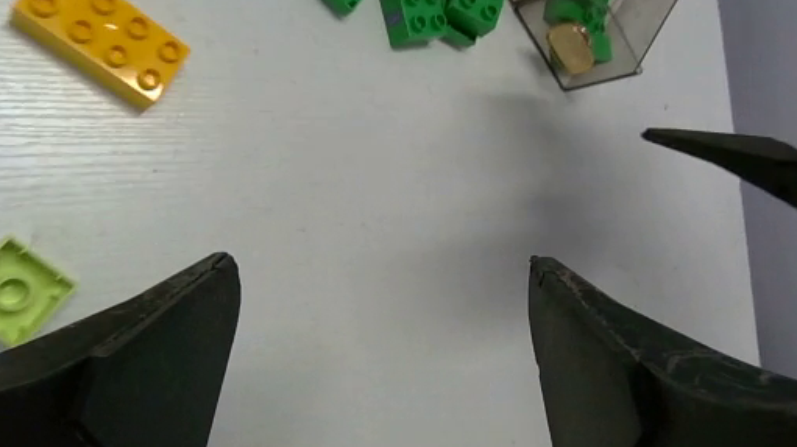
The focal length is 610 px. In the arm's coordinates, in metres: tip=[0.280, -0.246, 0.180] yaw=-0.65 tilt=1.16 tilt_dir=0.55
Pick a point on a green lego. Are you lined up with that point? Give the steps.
Green lego: pixel (11, 295)
Where the gripper would land, going straight down: (157, 278)
Error right in the image ≈ -0.060 m
Error up in the image ≈ -0.008 m
Image right, in the arm's axes = (cos(yaw), sin(yaw)) = (cos(-0.65), sin(-0.65)) = (0.796, -0.605)
Image up, in the arm's axes = (-sin(yaw), cos(yaw)) = (0.605, 0.796)
Move = error right · image right + error up · image up = -0.060 · (0.796, -0.605) + (-0.008) · (0.605, 0.796) = (-0.053, 0.030) m
New position = tip + move = (0.280, -0.246) + (-0.053, 0.030) = (0.227, -0.216) m
Distance to move = √((-0.053)² + 0.030²) = 0.061 m
Lined up (within 0.02 m)? 0.061 ≥ 0.02, so no
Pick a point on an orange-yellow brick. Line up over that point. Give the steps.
Orange-yellow brick: pixel (69, 11)
Where the gripper would land, going straight down: (157, 278)
Error right in the image ≈ -0.049 m
Error up in the image ≈ 0.107 m
Image right, in the arm's axes = (cos(yaw), sin(yaw)) = (cos(-0.65), sin(-0.65)) = (0.796, -0.605)
Image up, in the arm's axes = (-sin(yaw), cos(yaw)) = (0.605, 0.796)
Move = error right · image right + error up · image up = -0.049 · (0.796, -0.605) + 0.107 · (0.605, 0.796) = (0.026, 0.115) m
New position = tip + move = (0.280, -0.246) + (0.026, 0.115) = (0.306, -0.131) m
Distance to move = √(0.026² + 0.115²) = 0.118 m
Lined up to begin with (within 0.02 m)? 0.118 ≥ 0.02, so no
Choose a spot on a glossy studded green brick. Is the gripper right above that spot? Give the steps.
Glossy studded green brick: pixel (409, 7)
Where the gripper would land, going straight down: (157, 278)
Error right in the image ≈ 0.126 m
Error up in the image ≈ 0.160 m
Image right, in the arm's axes = (cos(yaw), sin(yaw)) = (cos(-0.65), sin(-0.65)) = (0.796, -0.605)
Image up, in the arm's axes = (-sin(yaw), cos(yaw)) = (0.605, 0.796)
Move = error right · image right + error up · image up = 0.126 · (0.796, -0.605) + 0.160 · (0.605, 0.796) = (0.197, 0.051) m
New position = tip + move = (0.280, -0.246) + (0.197, 0.051) = (0.477, -0.195) m
Distance to move = √(0.197² + 0.051²) = 0.203 m
Lined up (within 0.02 m)? 0.203 ≥ 0.02, so no
